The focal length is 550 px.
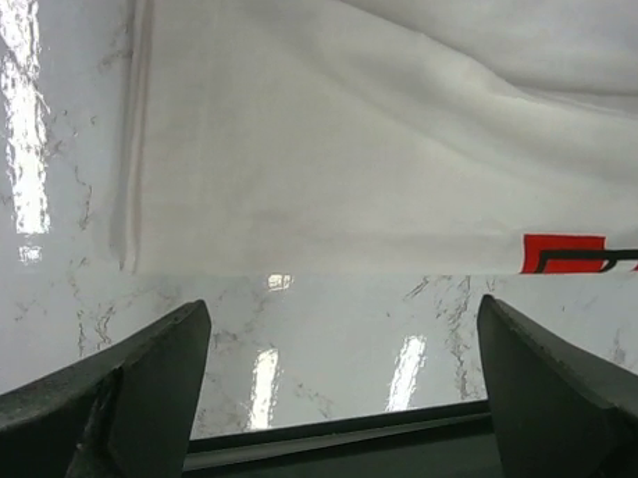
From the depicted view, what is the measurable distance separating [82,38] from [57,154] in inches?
1.92

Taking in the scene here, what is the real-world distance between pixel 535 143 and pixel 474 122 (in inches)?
1.78

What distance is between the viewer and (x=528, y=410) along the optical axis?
105mm

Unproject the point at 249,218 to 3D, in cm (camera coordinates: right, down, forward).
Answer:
(-3.4, -1.0, 27.1)

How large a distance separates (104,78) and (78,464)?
182mm

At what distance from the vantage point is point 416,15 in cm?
25.0

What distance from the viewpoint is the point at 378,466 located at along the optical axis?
384mm

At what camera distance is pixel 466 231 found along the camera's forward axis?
31.5cm

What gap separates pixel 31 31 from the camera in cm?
20.9

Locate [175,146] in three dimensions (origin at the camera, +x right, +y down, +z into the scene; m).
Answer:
(-0.063, -0.041, 0.244)

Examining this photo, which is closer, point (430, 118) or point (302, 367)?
point (430, 118)

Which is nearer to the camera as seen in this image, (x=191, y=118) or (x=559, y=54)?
(x=191, y=118)

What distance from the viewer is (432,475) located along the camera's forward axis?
408 millimetres

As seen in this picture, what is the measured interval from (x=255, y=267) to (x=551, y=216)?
18.6 cm

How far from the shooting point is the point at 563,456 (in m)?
0.088

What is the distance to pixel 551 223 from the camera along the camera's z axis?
0.334 meters

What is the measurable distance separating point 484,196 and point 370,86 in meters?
0.099

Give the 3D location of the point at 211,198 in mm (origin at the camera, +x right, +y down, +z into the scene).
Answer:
(-50, -19, 260)

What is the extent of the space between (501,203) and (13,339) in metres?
0.265

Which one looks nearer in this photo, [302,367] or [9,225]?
[9,225]

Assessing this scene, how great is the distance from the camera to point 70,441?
0.076m

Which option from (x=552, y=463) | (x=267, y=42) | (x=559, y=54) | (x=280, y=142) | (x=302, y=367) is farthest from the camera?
(x=302, y=367)

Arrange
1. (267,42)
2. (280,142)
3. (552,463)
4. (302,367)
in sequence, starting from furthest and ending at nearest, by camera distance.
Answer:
1. (302,367)
2. (280,142)
3. (267,42)
4. (552,463)
